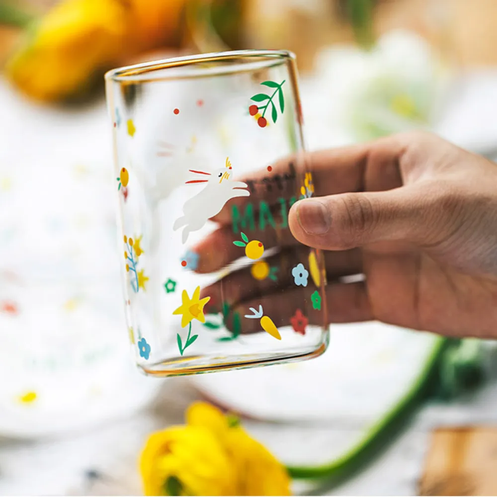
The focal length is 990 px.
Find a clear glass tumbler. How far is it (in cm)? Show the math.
Pixel: (215, 214)
Edges: (198, 55), (227, 369)
Size in pixels = sqrt((227 - 198)**2 + (369 - 55)**2) = 315 px
Physical size ~ 11.2 cm
Distance = focal length * physical size / size in pixels = 990 * 11.2 / 315 = 35.2 cm
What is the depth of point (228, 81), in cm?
36.6
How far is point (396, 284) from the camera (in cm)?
45.1
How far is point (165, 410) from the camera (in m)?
0.476
